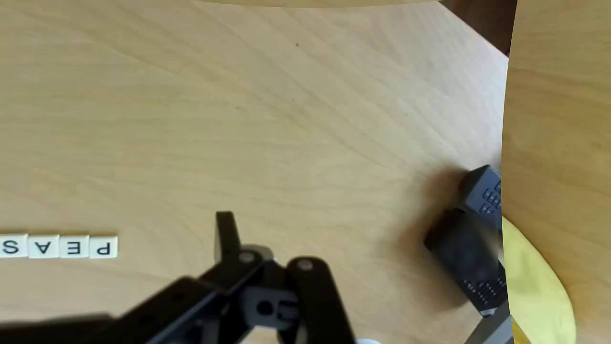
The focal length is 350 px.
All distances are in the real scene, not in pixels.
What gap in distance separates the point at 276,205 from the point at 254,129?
0.229 feet

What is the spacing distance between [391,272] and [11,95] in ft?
1.132

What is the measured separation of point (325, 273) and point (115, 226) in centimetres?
27.2

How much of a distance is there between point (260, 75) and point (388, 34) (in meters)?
0.098

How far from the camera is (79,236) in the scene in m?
0.307

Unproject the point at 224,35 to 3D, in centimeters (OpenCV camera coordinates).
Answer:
(-5.9, -9.9, 25.0)

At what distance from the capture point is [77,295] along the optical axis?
1.083ft

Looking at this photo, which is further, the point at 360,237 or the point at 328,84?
the point at 360,237

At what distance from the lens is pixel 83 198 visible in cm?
29.5

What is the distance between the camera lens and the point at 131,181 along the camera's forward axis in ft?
0.954

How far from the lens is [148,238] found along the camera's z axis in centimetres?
31.2

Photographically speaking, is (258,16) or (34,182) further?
(34,182)

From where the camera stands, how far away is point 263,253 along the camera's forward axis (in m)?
0.116

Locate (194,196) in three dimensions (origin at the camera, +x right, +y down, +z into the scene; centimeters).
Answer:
(-9.7, 1.9, 29.9)

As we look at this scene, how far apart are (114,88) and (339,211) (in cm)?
20.3

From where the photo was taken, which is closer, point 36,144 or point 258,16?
point 258,16

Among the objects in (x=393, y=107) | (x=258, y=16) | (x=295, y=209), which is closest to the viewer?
(x=258, y=16)

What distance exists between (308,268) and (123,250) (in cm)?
27.5

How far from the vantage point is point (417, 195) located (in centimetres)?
30.4

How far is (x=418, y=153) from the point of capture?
0.290 m

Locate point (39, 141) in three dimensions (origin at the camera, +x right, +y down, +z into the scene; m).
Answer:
(-0.210, -0.026, 0.275)

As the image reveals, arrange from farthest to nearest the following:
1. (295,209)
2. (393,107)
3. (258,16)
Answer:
(295,209)
(393,107)
(258,16)

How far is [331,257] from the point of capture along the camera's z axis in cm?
32.8
